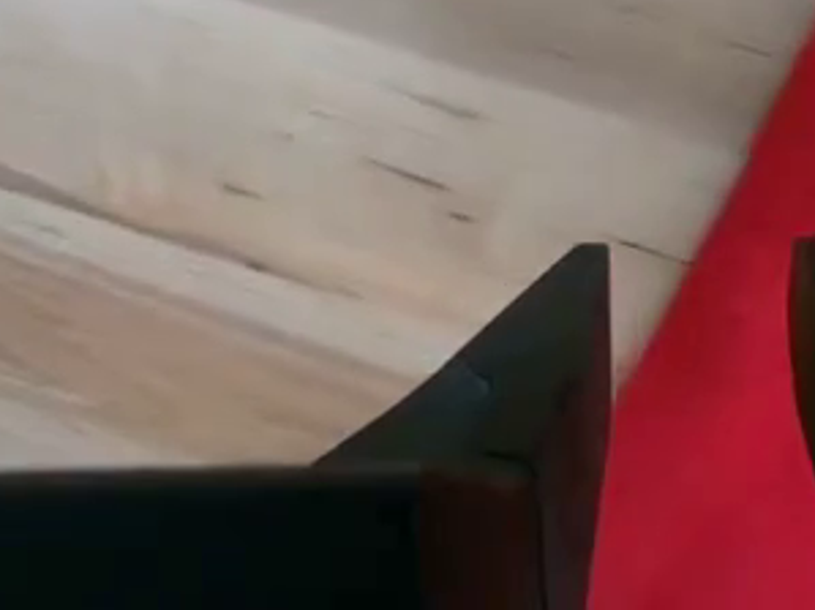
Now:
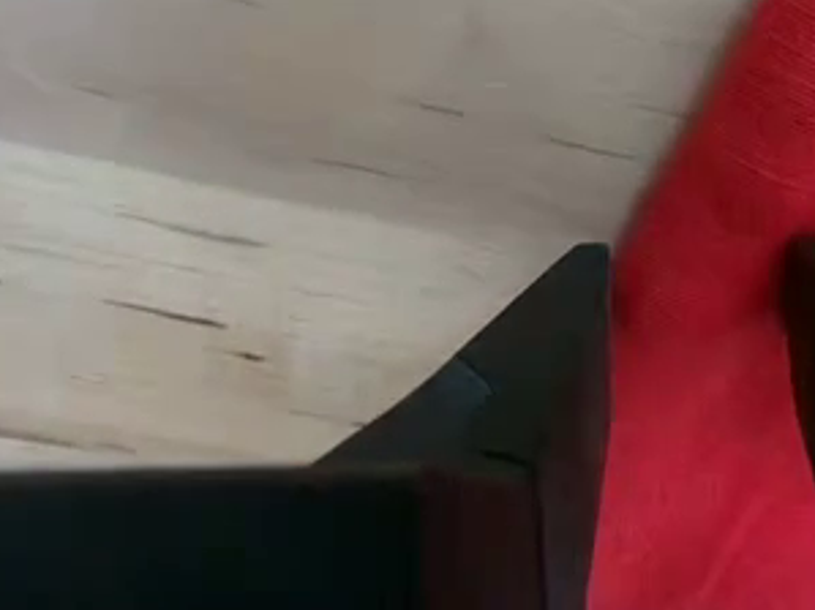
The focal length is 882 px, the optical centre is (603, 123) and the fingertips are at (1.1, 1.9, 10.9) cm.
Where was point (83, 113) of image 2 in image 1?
[365, 0]
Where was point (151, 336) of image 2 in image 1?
[391, 193]
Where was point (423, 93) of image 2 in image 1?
out of view
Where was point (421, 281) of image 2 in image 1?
[599, 158]
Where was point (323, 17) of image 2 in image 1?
out of view
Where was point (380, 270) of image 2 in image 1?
[570, 147]
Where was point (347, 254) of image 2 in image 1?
[546, 131]
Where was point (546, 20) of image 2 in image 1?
out of view
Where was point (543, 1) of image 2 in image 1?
out of view
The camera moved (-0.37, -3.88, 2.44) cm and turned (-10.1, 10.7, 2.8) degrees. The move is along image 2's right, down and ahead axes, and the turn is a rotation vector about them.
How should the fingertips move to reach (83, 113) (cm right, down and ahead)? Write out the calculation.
Match in image 1: (365, 0)
Lens distortion: small
With the camera's turn undone = (365, 0) rotated by (10.1, -10.7, -2.8) degrees = (151, -163)
Shift in y = -163 - 113 = -276 px
Pixels from centre = -163 - 123 = -286 px
Depth = (focal length * move down - pixels from centre * move ahead) / shift = (882 * (-3.88) - (-286) * 2.44) / (-276) = (-3422.16 - (-697.84)) / (-276) = -2724.32 / (-276) = 9.9 cm
Right of the camera = (x - centre x) * depth / focal length = (83 - 603) * 9.9 / 882 = -5.8 cm
Down from the camera = (y - centre y) * depth / focal length = (113 - 123) * 9.9 / 882 = -0.1 cm
Offset = (right, down, depth) - fingertips = (-5.8, -0.1, 9.9) - (1.1, 1.9, 10.9) = (-6.9, -2.0, -1.0) cm
Between the fingers? no
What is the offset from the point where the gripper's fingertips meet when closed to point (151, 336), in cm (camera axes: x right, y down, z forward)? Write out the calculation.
Match in image 1: (391, 193)
Lens distortion: small
With the camera's turn undone = (391, 193) rotated by (10.1, -10.7, -2.8) degrees = (206, 51)
Shift in y = 51 - 336 = -285 px
Pixels from centre = 51 - 123 = -72 px
Depth = (focal length * move down - pixels from centre * move ahead) / shift = (882 * (-3.88) - (-72) * 2.44) / (-285) = (-3422.16 - (-175.68)) / (-285) = -3246.48 / (-285) = 11.4 cm
Right of the camera = (x - centre x) * depth / focal length = (151 - 603) * 11.4 / 882 = -5.8 cm
Down from the camera = (y - centre y) * depth / focal length = (336 - 123) * 11.4 / 882 = 2.8 cm
Offset = (right, down, depth) - fingertips = (-5.8, 2.8, 11.4) - (1.1, 1.9, 10.9) = (-6.9, 0.9, 0.5) cm
Between the fingers? no
